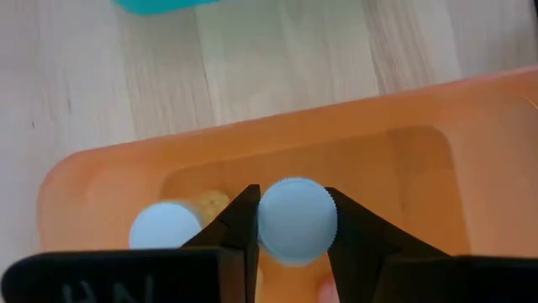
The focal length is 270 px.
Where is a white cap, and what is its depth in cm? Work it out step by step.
Pixel: (298, 215)
Opposite edges: (297, 178), (297, 265)
Apparent size = 265 - 178 = 87 px
True size ≈ 2.7 cm
Distance = focal length · true size / apparent size = 270 · 2.7 / 87 = 8.4 cm
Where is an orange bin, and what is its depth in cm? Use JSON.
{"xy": [426, 151], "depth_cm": 15.3}
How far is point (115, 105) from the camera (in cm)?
16.2
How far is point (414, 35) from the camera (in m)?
0.156
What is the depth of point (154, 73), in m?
0.162
